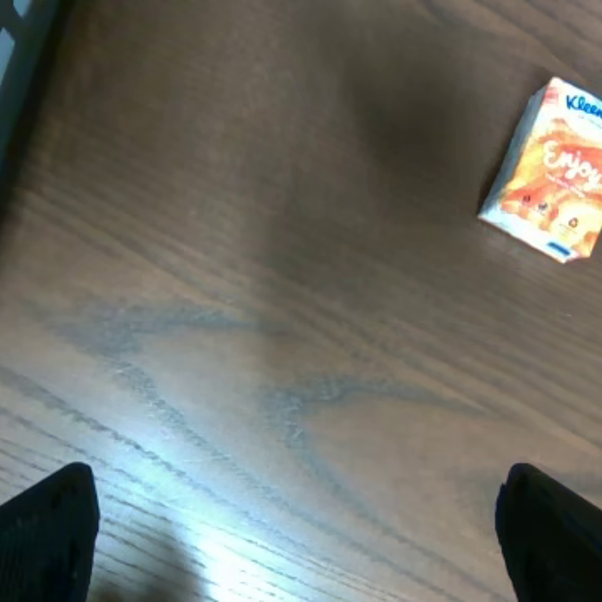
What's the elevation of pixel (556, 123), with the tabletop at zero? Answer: ~1.1 in.
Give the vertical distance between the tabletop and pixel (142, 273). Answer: ~0.0 in.
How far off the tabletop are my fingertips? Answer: ~6.6 in.
